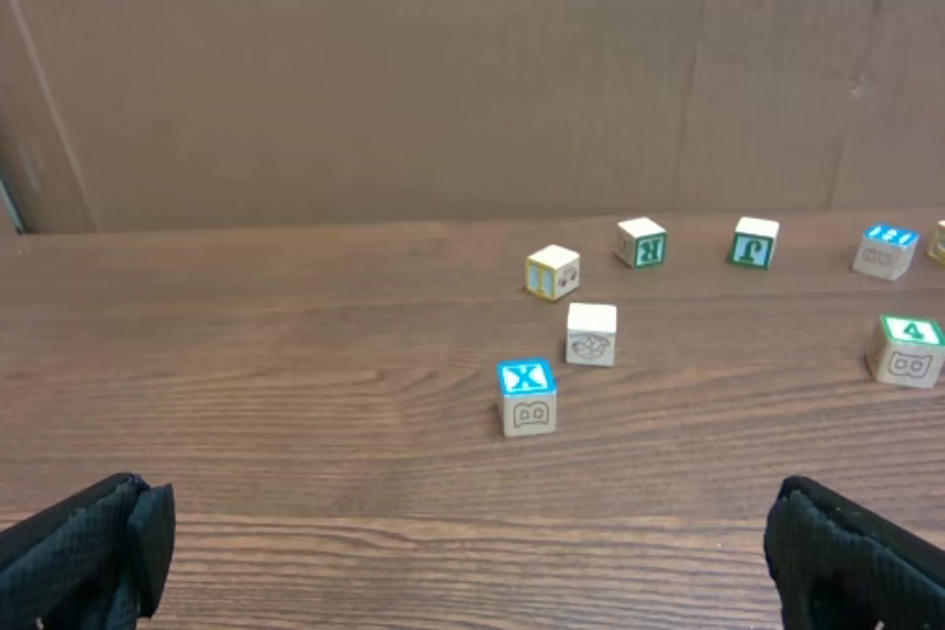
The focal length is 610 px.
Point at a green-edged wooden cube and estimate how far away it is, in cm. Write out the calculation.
Pixel: (753, 247)
Edges: (749, 267), (758, 219)
Size in the image = sqrt((758 - 749)^2 + (267 - 219)^2) = 49 px
True size: about 3.9 cm
Distance = focal length * true size / size in the image = 610 * 3.9 / 49 = 48.6 cm
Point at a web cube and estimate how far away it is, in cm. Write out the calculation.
Pixel: (886, 243)
Edges: (877, 276), (894, 226)
Size in the image = sqrt((894 - 877)^2 + (276 - 226)^2) = 53 px
True size: about 4.0 cm
Distance = focal length * true size / size in the image = 610 * 4.0 / 53 = 46.0 cm
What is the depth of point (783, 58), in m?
0.533
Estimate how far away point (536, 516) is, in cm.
29.8
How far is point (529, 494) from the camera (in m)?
0.310
